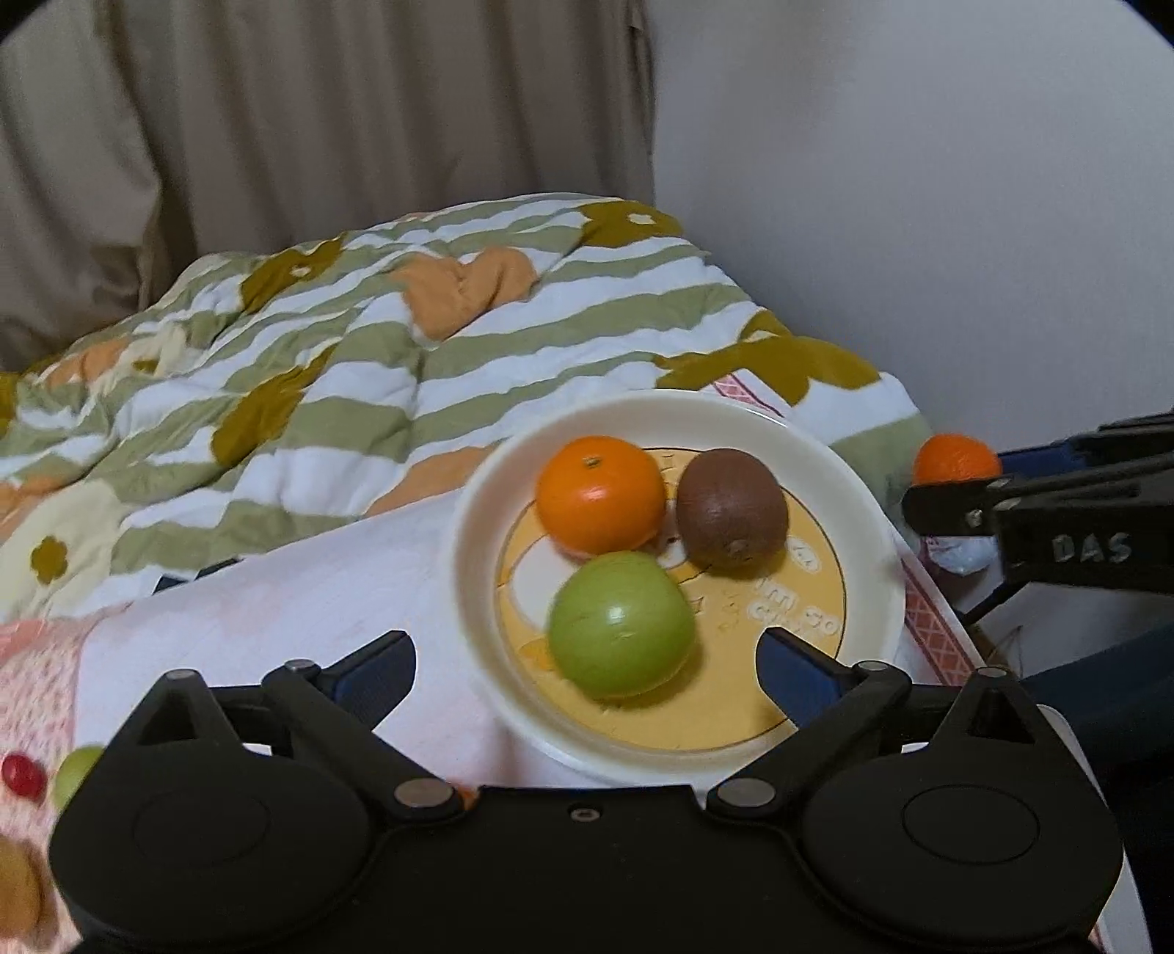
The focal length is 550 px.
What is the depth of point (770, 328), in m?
0.614
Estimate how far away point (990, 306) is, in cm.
50.4
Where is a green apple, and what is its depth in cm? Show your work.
Position in the image: (621, 627)
Edges: (561, 671), (676, 584)
Span in the image = sqrt((676 - 561)**2 + (671 - 584)**2) = 144 px
Actual span ~ 5.2 cm
Depth = focal length * actual span / span in the image = 550 * 5.2 / 144 = 19.9 cm
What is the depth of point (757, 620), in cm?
23.5
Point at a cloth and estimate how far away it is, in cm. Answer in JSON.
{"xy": [299, 392], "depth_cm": 60.3}
